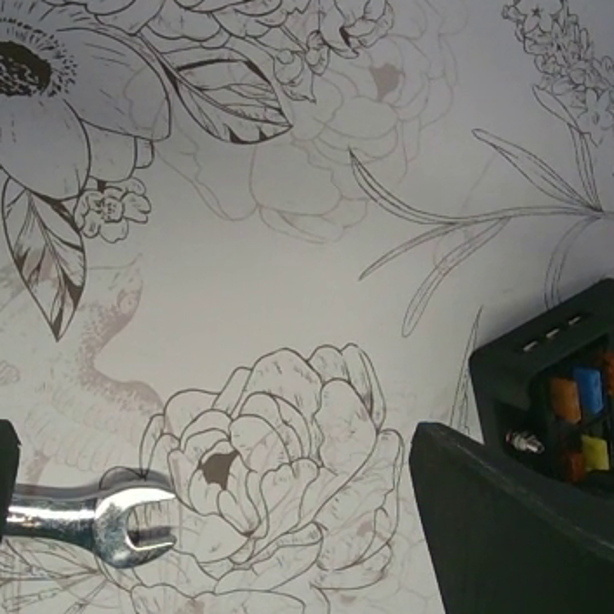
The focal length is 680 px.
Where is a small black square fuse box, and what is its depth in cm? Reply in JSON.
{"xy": [564, 402], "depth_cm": 27.6}
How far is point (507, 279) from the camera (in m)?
0.289
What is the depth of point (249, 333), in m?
0.249
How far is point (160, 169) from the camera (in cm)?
22.1
